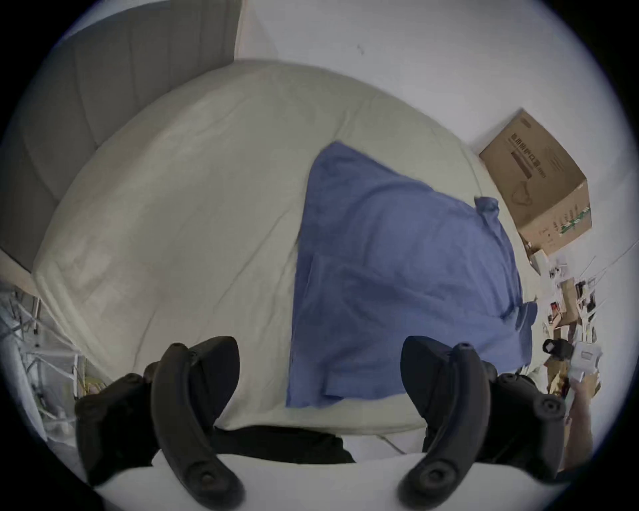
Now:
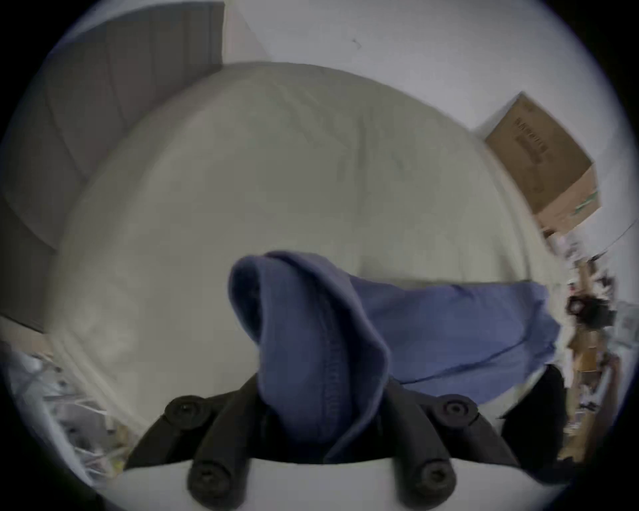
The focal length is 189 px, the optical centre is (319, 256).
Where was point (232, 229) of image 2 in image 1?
[199, 193]
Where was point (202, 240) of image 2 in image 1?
[177, 199]
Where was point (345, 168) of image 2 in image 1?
[301, 157]
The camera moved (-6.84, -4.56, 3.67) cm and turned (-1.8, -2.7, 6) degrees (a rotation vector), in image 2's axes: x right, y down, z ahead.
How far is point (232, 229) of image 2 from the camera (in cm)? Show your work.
Same point in image 1: (199, 193)
Lens distortion: too large to triangulate
Depth by eye ~ 17.7 cm
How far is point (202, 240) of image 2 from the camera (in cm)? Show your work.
Same point in image 1: (177, 199)
Lens distortion: too large to triangulate
Depth by eye ~ 16.7 cm
